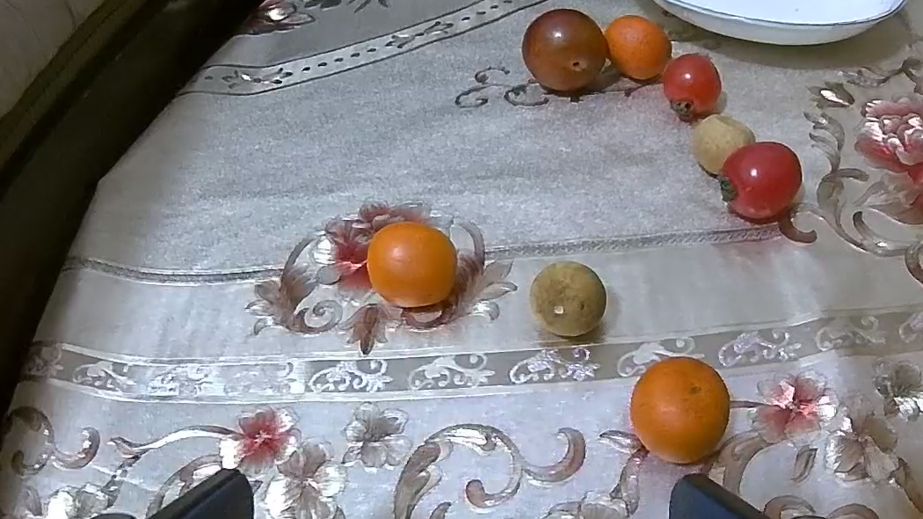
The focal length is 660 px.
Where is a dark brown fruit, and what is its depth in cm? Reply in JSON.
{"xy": [563, 46], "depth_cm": 28.9}
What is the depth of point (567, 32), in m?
0.288
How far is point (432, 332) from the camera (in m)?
0.237
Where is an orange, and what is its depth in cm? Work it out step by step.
Position in the image: (679, 407)
Endpoints: (680, 357), (680, 463)
Apparent size = 463 − 357 = 106 px
Physical size ≈ 3.1 cm
Depth = focal length × physical size ÷ apparent size = 660 × 3.1 ÷ 106 = 19.3 cm
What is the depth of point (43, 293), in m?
0.259
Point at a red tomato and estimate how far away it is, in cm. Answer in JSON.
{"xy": [763, 177], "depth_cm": 22.7}
